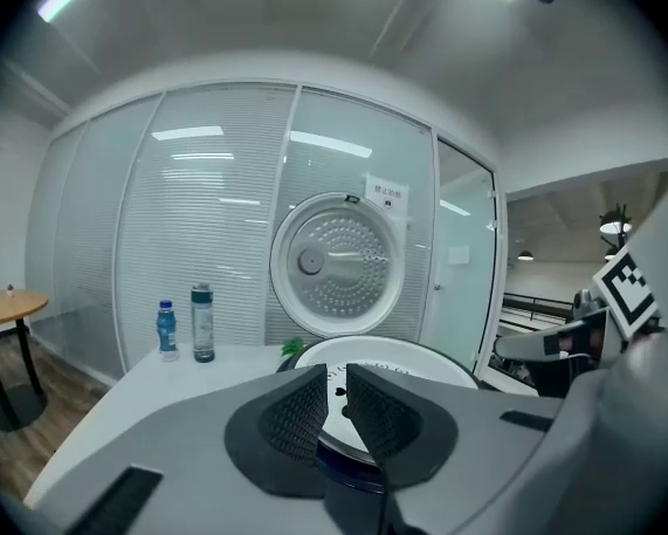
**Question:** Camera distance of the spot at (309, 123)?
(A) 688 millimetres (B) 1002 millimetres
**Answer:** (B)

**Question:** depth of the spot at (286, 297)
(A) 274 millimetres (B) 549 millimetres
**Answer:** (A)

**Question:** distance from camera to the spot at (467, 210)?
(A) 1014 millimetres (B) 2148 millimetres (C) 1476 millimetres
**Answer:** (C)

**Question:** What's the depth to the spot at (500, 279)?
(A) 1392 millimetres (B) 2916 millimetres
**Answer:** (A)

